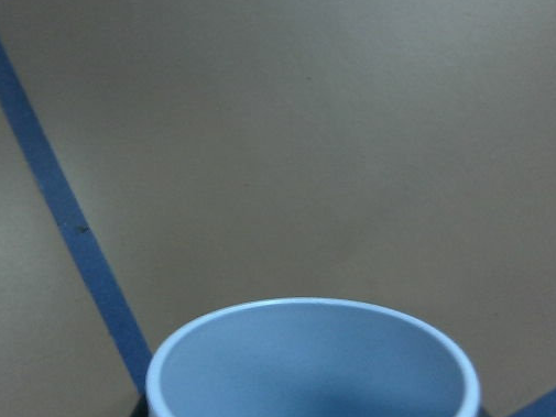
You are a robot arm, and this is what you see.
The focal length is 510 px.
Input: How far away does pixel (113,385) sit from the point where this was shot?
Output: Approximately 181 mm
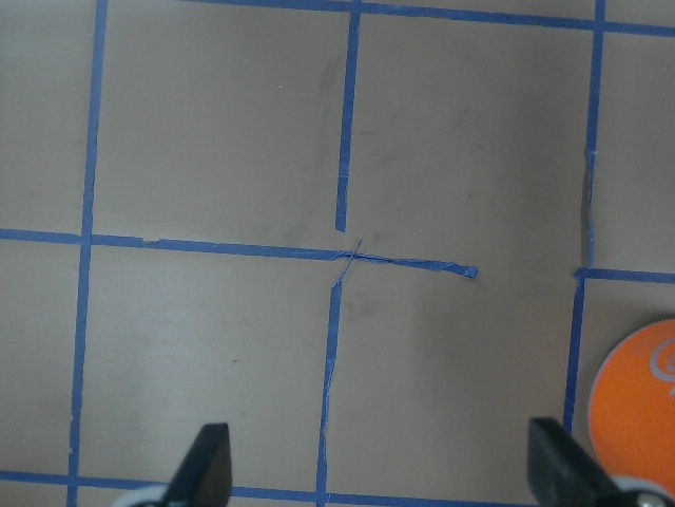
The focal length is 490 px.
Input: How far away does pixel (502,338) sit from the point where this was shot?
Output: Approximately 481 mm
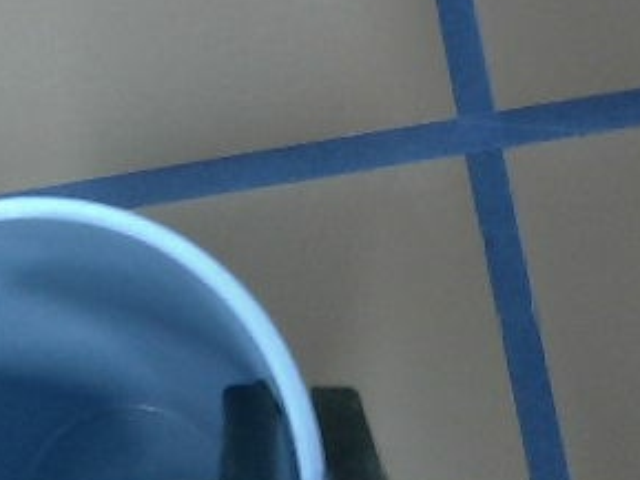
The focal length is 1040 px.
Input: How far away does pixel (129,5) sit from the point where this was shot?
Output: Approximately 276 mm
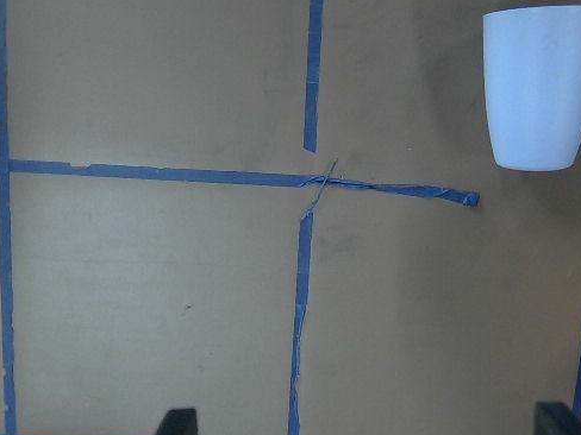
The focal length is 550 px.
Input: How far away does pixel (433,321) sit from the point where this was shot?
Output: Approximately 451 mm
